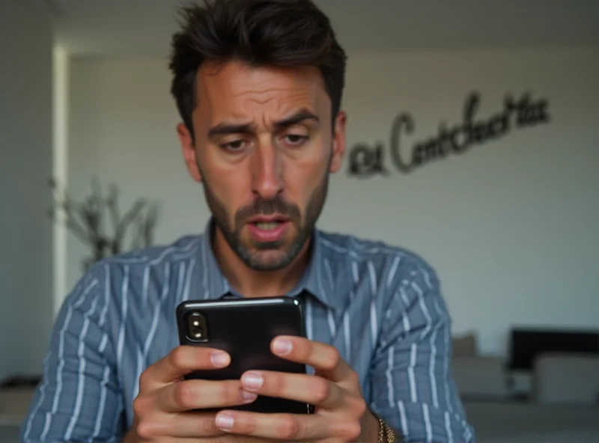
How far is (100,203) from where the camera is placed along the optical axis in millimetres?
5734

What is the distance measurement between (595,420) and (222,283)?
4.10 ft

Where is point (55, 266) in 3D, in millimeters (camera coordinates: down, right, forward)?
(327, -1767, 5109)

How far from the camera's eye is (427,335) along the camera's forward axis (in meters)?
1.21

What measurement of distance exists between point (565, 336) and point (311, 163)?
4799 millimetres

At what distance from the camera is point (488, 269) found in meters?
5.68

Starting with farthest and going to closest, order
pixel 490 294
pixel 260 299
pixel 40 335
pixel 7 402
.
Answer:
pixel 490 294 → pixel 40 335 → pixel 7 402 → pixel 260 299

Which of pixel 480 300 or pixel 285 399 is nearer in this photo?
pixel 285 399

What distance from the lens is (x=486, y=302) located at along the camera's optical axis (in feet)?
18.6

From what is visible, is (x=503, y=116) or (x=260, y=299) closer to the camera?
(x=260, y=299)

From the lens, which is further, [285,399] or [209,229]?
[209,229]

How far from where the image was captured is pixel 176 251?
1376 millimetres

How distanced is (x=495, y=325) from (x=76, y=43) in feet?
12.9

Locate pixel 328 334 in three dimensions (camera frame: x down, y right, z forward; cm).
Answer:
(21, 5, 129)

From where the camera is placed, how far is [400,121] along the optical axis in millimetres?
5758

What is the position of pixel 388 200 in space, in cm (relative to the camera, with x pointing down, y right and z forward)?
(-17, 73, 577)

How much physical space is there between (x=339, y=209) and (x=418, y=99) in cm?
111

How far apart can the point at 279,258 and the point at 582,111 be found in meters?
5.14

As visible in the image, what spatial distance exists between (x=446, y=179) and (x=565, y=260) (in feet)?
3.76

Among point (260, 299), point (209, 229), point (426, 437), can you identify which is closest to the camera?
point (260, 299)

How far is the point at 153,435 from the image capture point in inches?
33.6

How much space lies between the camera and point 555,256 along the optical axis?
18.6 feet

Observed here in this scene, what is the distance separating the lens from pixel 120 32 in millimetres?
5117
